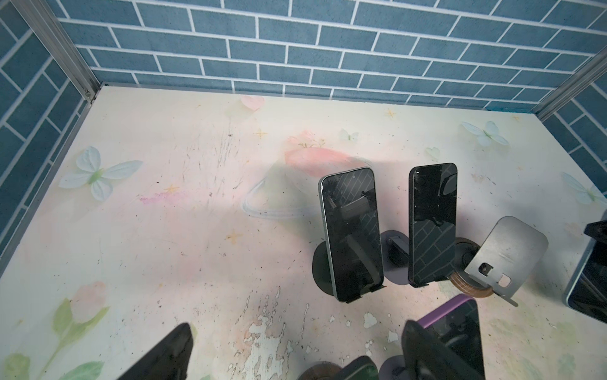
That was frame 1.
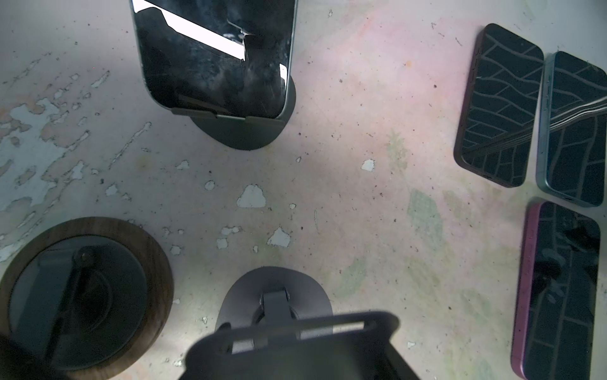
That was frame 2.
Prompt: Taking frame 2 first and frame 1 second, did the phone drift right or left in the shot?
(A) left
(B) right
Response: A

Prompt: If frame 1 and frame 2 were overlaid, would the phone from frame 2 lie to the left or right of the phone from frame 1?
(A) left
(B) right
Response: B

